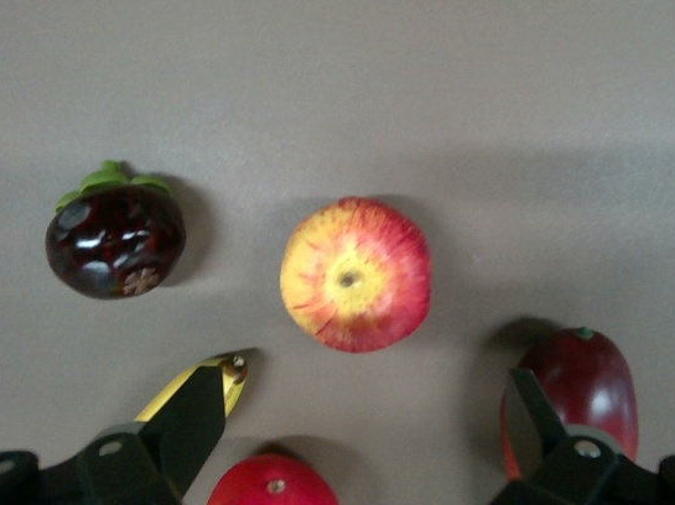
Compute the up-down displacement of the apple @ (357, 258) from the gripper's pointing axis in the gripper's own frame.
3.9 cm up
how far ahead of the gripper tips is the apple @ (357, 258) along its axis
Around 4.9 cm
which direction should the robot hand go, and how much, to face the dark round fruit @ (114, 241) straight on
12.0 cm left; 4.4 cm up
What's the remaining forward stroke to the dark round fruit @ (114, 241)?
Around 6.0 cm
